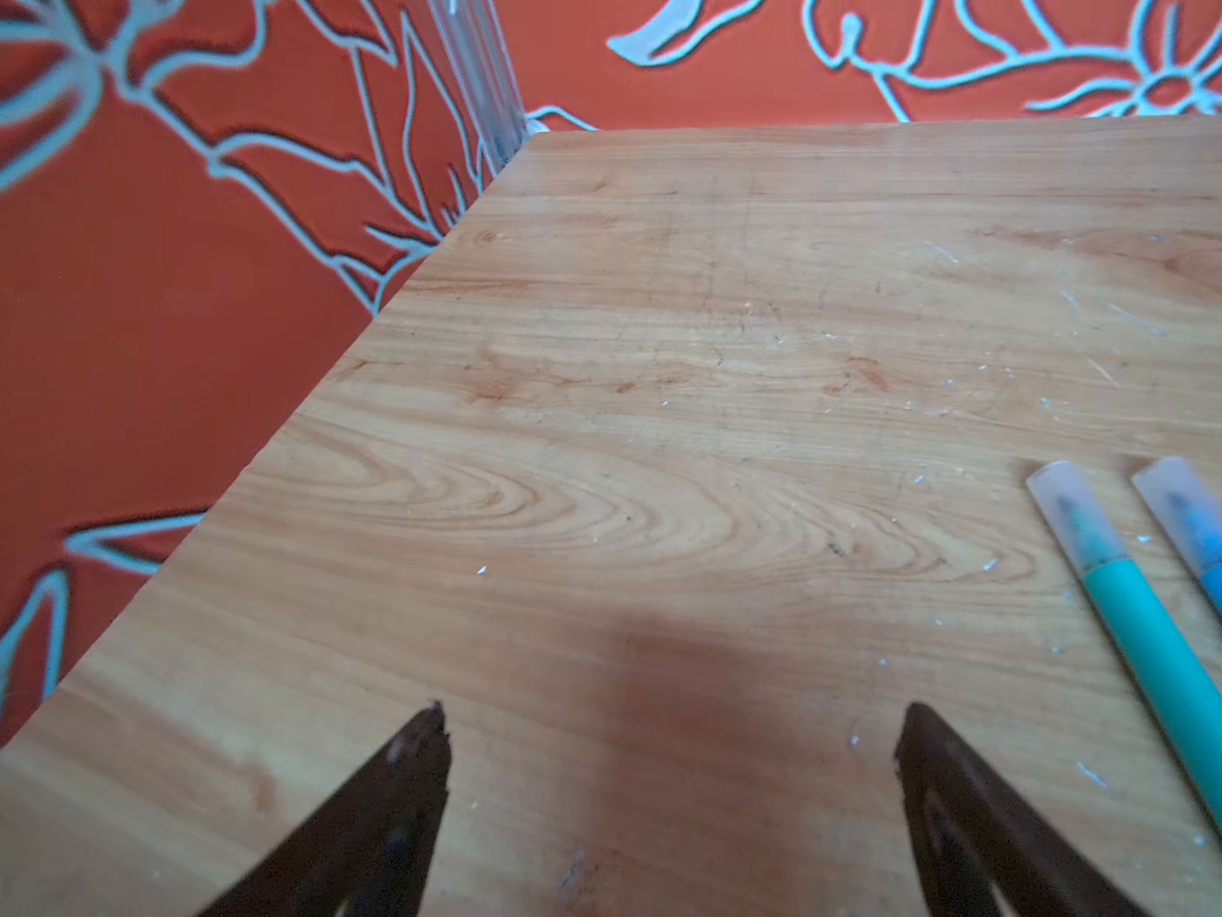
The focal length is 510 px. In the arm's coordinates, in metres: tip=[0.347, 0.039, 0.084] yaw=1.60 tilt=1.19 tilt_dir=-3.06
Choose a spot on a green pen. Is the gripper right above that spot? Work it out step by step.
Green pen: at (1219, 775)
Spot straight below the gripper: (696, 805)
Error right in the image ≈ 0.131 m
Error up in the image ≈ 0.000 m
Image right, in the arm's axes = (cos(yaw), sin(yaw)) = (cos(1.60), sin(1.60)) = (-0.029, 1.000)
Image up, in the arm's axes = (-sin(yaw), cos(yaw)) = (-1.000, -0.029)
Move = error right * image right + error up * image up = 0.131 * (-0.029, 1.000) + 0.000 * (-1.000, -0.029) = (-0.004, 0.131) m
Target = tip + move = (0.347, 0.039) + (-0.004, 0.131) = (0.343, 0.170) m
Length of the move = sqrt((-0.004)^2 + 0.131^2) = 0.131 m
Lined up (within 0.02 m)? 0.131 >= 0.02, so no
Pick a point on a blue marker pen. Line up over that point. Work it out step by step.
Blue marker pen: at (1178, 507)
Spot straight below the gripper: (696, 805)
Error right in the image ≈ 0.168 m
Error up in the image ≈ 0.071 m
Image right, in the arm's axes = (cos(yaw), sin(yaw)) = (cos(1.60), sin(1.60)) = (-0.029, 1.000)
Image up, in the arm's axes = (-sin(yaw), cos(yaw)) = (-1.000, -0.029)
Move = error right * image right + error up * image up = 0.168 * (-0.029, 1.000) + 0.071 * (-1.000, -0.029) = (-0.076, 0.166) m
Target = tip + move = (0.347, 0.039) + (-0.076, 0.166) = (0.271, 0.205) m
Length of the move = sqrt((-0.076)^2 + 0.166^2) = 0.183 m
Already lined up (within 0.02 m)? 0.183 >= 0.02, so no
